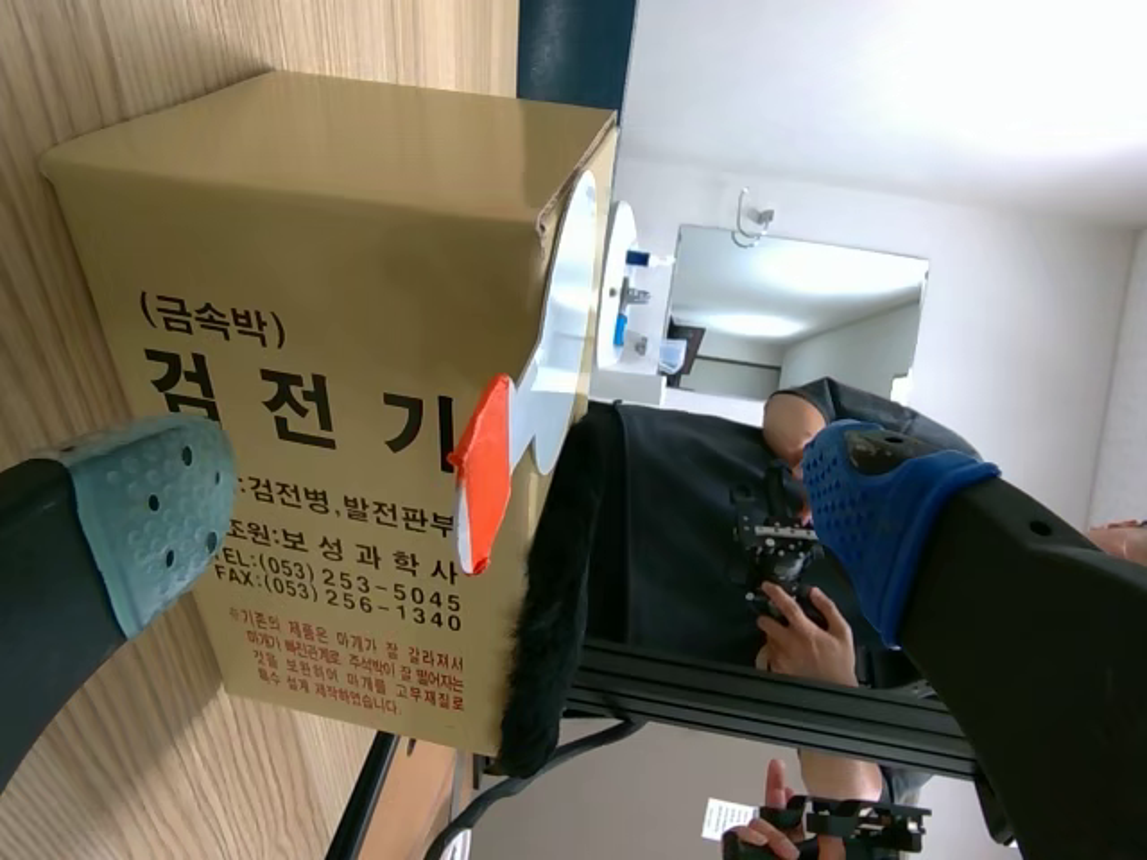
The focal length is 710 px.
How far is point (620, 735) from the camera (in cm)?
85.9
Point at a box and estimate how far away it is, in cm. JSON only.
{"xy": [305, 359], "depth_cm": 14.8}
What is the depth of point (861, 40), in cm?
174.1
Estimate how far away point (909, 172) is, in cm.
241.8
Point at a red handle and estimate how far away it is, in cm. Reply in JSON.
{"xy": [479, 475], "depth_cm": 9.6}
